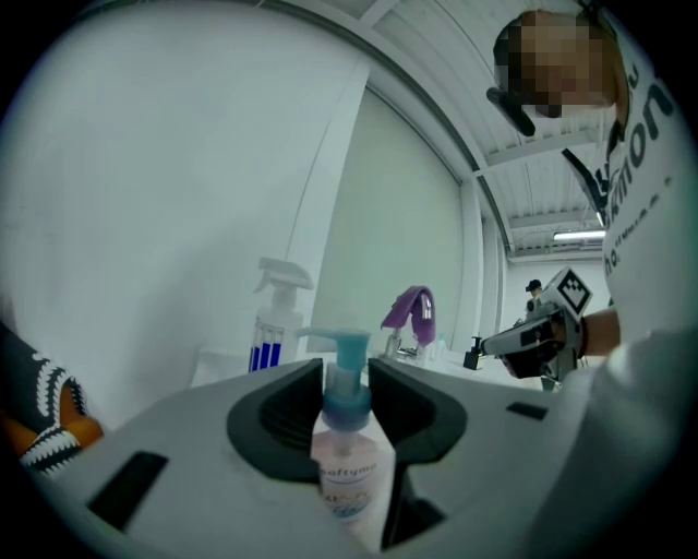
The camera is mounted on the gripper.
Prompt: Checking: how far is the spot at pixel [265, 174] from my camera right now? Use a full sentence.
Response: Measured from the camera, the spot at pixel [265, 174] is 349 mm away.

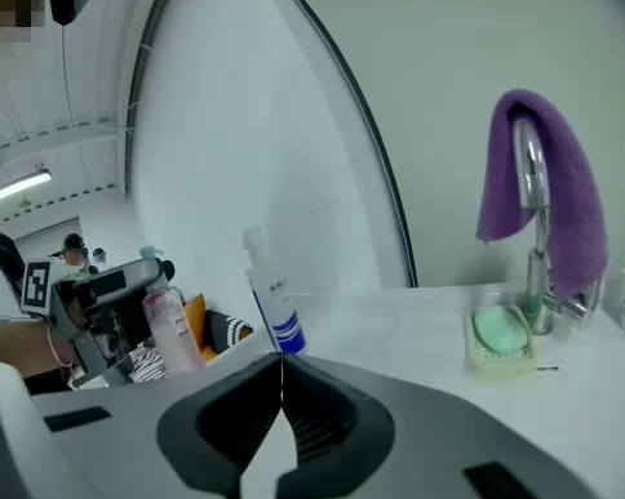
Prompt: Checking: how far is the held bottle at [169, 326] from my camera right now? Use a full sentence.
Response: Measured from the camera, the held bottle at [169, 326] is 166 mm away.

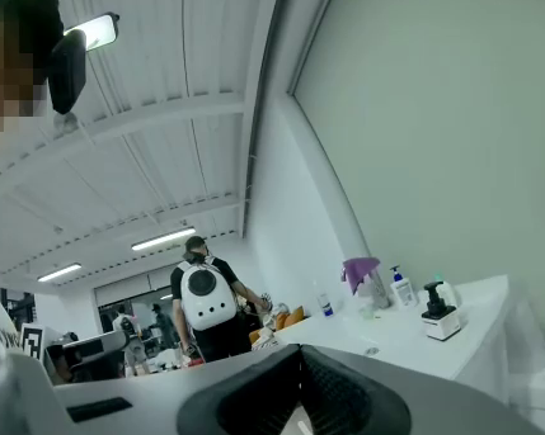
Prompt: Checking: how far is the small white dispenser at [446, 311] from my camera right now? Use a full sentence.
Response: Measured from the camera, the small white dispenser at [446, 311] is 297 mm away.

